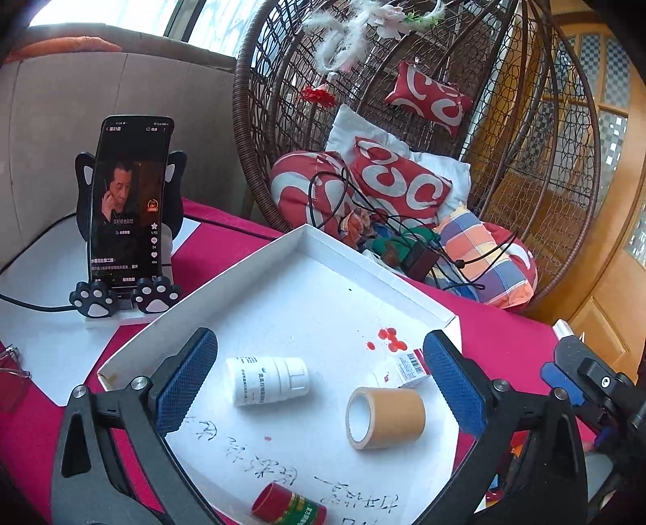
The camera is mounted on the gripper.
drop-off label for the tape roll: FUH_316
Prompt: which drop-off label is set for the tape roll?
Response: The tape roll's drop-off label is FUH_316.

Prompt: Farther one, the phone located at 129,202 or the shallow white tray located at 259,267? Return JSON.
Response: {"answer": "shallow white tray"}

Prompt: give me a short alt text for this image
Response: A robot gripper reaches over a white tray holding bottles and a roll of tape, with a phone on a stand and a wicker chair behind.

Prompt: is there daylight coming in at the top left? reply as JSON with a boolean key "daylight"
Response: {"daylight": true}

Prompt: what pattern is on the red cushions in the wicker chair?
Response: They have white swirl or ring shapes on a red background.

